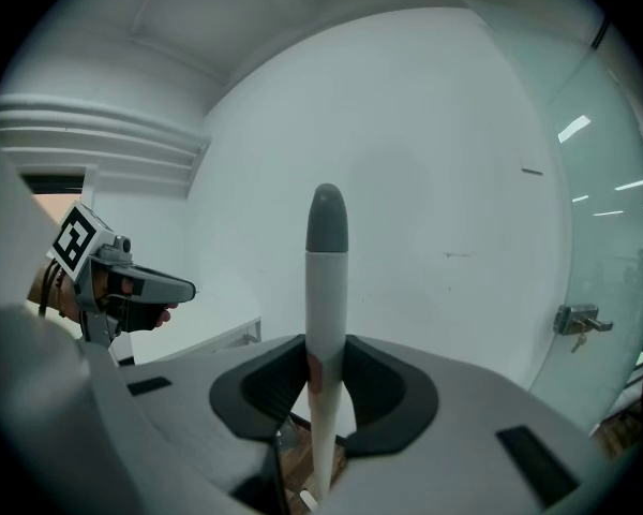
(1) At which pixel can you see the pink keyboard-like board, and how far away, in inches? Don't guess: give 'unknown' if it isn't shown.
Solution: unknown
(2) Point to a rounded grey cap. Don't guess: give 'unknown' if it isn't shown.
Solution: column 328, row 222
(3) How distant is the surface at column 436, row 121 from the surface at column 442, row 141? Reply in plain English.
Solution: I'd say 3.0 in.
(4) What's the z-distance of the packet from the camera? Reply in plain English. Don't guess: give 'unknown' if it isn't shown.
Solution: unknown
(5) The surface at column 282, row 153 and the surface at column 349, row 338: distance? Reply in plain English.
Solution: roughly 31.7 in
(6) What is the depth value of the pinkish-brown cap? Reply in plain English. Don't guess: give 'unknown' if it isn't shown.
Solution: unknown
